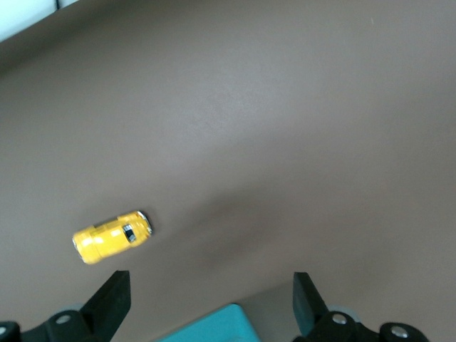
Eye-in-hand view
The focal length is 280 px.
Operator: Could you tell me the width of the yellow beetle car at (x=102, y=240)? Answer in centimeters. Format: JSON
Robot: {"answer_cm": 4.6}
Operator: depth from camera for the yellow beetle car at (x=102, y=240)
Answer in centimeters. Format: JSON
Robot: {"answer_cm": 37.9}
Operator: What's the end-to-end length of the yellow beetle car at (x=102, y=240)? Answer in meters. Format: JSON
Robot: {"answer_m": 0.105}
